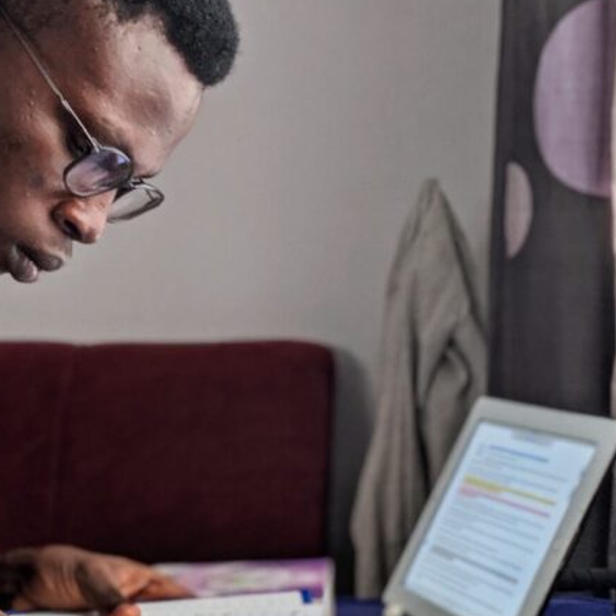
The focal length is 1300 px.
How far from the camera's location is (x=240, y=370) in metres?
2.02

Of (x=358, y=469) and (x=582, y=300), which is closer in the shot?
(x=582, y=300)

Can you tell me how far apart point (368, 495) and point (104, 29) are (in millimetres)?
1118

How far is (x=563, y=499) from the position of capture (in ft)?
3.78

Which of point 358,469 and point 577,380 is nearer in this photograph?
point 577,380

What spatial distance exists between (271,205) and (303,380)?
0.99 feet

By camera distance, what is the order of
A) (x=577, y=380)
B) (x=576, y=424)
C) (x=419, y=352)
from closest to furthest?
(x=576, y=424)
(x=577, y=380)
(x=419, y=352)

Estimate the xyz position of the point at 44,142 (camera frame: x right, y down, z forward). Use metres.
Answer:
(-0.19, -0.12, 0.92)

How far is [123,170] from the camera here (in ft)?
3.09

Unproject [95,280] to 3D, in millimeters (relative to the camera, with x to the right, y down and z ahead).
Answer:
(-353, -46, 2151)

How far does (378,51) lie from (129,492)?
80cm

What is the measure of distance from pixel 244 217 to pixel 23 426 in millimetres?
491

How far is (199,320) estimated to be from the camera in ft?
7.02

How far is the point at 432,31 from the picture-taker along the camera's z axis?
2.09 metres

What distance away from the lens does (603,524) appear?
1389 millimetres

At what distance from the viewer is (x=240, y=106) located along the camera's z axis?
212 centimetres

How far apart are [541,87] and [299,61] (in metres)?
0.66

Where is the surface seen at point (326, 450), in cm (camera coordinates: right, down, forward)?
(3, 22, 201)

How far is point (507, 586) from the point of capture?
1166mm

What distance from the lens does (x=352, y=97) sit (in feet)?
6.89

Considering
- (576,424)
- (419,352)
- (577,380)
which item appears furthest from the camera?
(419,352)

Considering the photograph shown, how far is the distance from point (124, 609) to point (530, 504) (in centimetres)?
39
